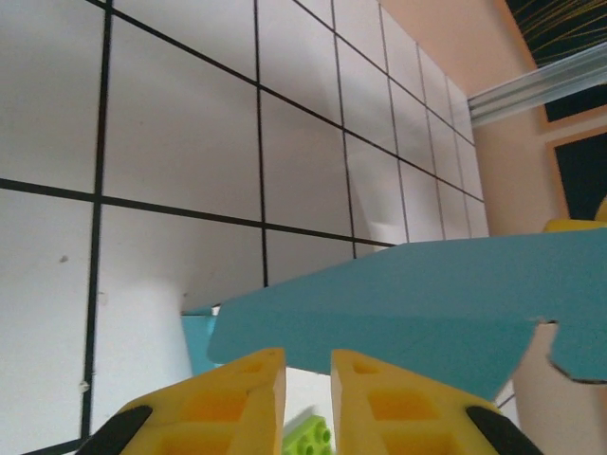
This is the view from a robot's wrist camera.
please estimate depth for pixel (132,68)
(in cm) It's 19.2 cm away.
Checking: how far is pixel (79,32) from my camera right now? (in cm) About 17.5 cm.
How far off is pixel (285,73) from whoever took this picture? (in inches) I'd say 11.3 in.
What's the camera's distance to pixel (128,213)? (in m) It's about 0.177 m away.
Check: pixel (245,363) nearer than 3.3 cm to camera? No
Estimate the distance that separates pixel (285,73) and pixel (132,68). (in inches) Straight line: 5.0 in.
